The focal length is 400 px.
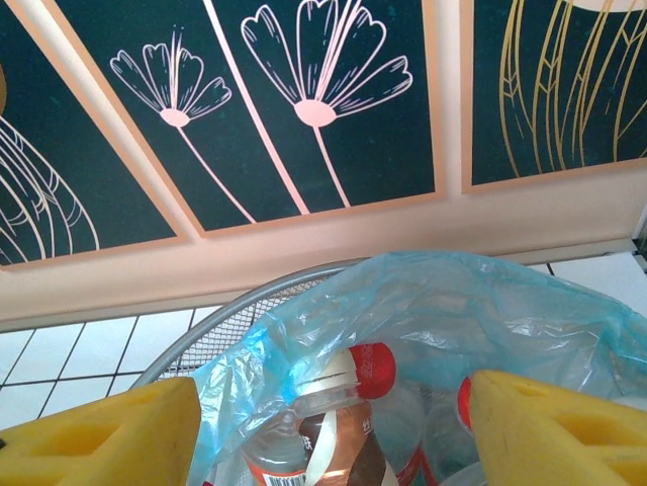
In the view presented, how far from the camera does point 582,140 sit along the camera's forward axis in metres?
0.43

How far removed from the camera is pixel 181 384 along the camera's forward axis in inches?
3.35

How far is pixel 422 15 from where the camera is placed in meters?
0.34

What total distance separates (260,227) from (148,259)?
0.19 meters

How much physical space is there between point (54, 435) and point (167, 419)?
0.72 inches

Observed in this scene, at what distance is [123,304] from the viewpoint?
0.66 m

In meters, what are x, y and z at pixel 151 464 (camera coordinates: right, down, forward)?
(-0.031, 0.039, 0.070)

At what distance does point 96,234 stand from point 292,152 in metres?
0.32

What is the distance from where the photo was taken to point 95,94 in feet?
1.33

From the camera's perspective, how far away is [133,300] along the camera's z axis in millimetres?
660

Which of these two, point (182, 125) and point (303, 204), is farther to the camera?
point (303, 204)

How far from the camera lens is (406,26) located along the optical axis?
0.35m

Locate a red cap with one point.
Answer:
[372,367]

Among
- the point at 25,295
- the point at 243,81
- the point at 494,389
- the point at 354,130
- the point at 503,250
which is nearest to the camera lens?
the point at 494,389

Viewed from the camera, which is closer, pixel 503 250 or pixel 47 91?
pixel 47 91

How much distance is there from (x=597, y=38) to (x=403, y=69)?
0.17 metres

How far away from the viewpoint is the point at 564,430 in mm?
63

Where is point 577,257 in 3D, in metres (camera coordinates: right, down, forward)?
(0.327, 0.013, 0.508)
